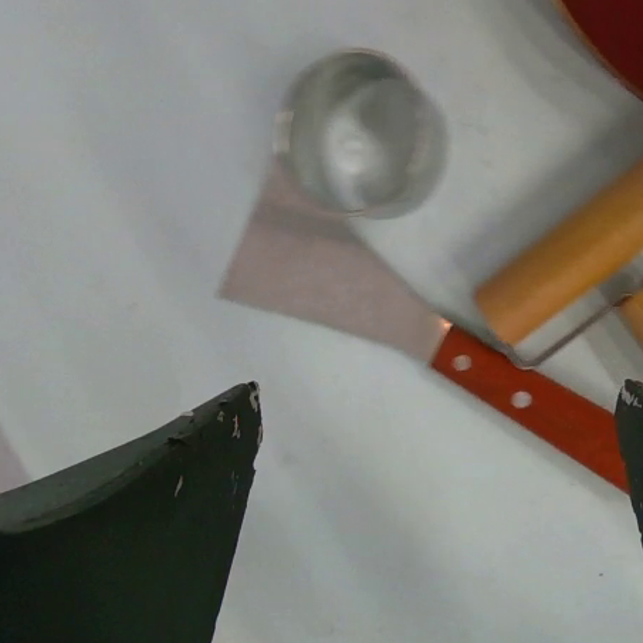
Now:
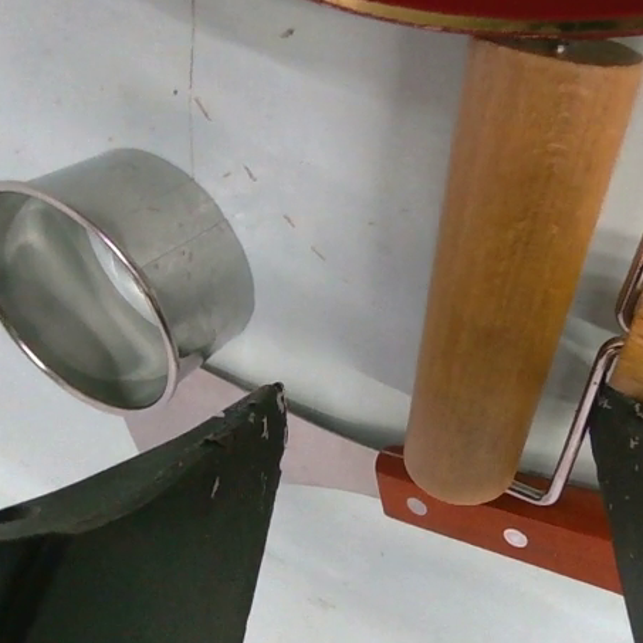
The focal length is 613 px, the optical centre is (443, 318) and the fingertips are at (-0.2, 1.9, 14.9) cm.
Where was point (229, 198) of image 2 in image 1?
[460, 136]
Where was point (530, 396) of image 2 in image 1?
[569, 295]
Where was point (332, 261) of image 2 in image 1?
[498, 195]
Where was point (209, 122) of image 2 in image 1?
[476, 97]
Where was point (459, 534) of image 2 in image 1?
[481, 391]
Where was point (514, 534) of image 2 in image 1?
[522, 396]
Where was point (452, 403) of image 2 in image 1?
[521, 275]
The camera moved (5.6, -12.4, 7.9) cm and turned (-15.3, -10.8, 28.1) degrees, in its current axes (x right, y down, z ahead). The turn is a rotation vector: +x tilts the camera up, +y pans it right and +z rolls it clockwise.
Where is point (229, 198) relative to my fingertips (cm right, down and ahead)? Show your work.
In image 1: (460, 136)
Lens distortion: small
Corrected for the turn = (460, 136) rotated by (15.3, 10.8, -28.1) degrees = (439, -73)
Parallax in y = -73 - 198 = -271 px
Pixels from centre = -73 - 318 = -391 px
Depth = (focal length × move down - pixels from centre × move ahead) / parallax = (613 × (-12.4) - (-391) × 7.9) / (-271) = (-7601.2 - (-3088.9)) / (-271) = -4512.3 / (-271) = 16.7 cm
Right of the camera = (x - centre x) × depth / focal length = (229 - 443) × 16.7 / 613 = -5.8 cm
Down from the camera = (y - centre y) × depth / focal length = (198 - 318) × 16.7 / 613 = -3.3 cm
From the fingertips = (right, down, depth) - fingertips = (-5.8, -3.3, 16.7) - (-0.2, 1.9, 14.9) = (-5.6, -5.2, 1.8) cm
If I closed now, would that point be between the fingertips? no
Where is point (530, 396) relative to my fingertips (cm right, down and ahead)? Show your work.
In image 1: (569, 295)
Lens distortion: small
Corrected for the turn = (569, 295) rotated by (15.3, 10.8, -28.1) degrees = (631, 30)
Parallax in y = 30 - 396 = -366 px
Pixels from centre = 30 - 318 = -288 px
Depth = (focal length × move down - pixels from centre × move ahead) / parallax = (613 × (-12.4) - (-288) × 7.9) / (-366) = (-7601.2 - (-2275.2)) / (-366) = -5326 / (-366) = 14.6 cm
Right of the camera = (x - centre x) × depth / focal length = (530 - 443) × 14.6 / 613 = 2.1 cm
Down from the camera = (y - centre y) × depth / focal length = (396 - 318) × 14.6 / 613 = 1.9 cm
From the fingertips = (right, down, depth) - fingertips = (2.1, 1.9, 14.6) - (-0.2, 1.9, 14.9) = (2.3, 0.0, -0.3) cm
If I closed now, would that point be between the fingertips? maybe
